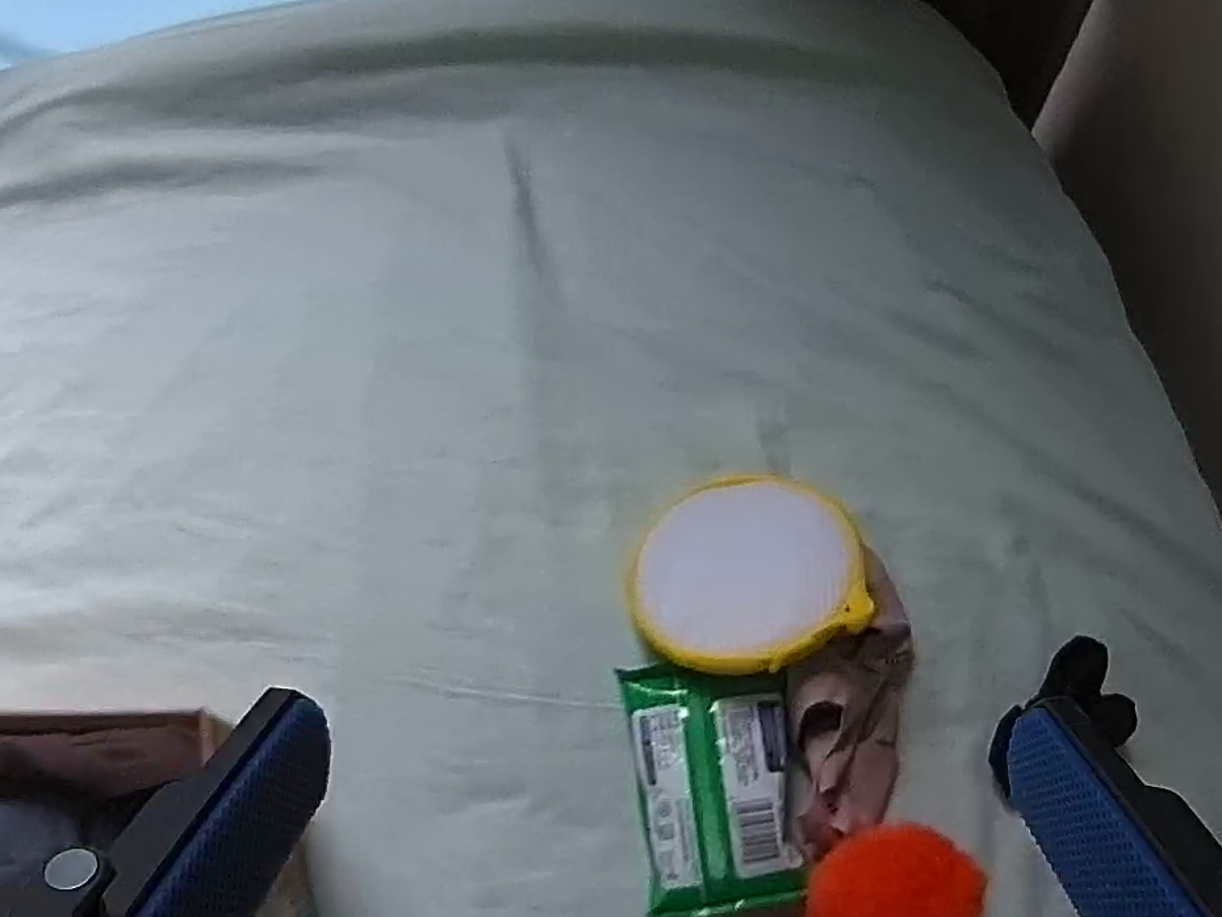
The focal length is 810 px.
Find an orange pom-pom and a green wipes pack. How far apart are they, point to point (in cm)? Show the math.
Orange pom-pom: pixel (892, 904), depth ≈ 26.6 cm
Green wipes pack: pixel (715, 792), depth ≈ 30.9 cm
Offset in the image plane ≈ 7.2 cm
Depth offset = 30.9 - 26.6 = 4.3 cm
Straight-line distance = √(offset in the image plane² + depth offset²) = √(7.2² + 4.3²) = 8.4 cm
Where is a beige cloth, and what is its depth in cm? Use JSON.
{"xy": [857, 731], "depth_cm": 32.9}
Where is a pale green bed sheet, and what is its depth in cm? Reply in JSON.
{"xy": [279, 402], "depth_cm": 39.4}
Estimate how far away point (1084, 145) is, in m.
0.697
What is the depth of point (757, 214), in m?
0.501
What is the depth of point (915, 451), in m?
0.429
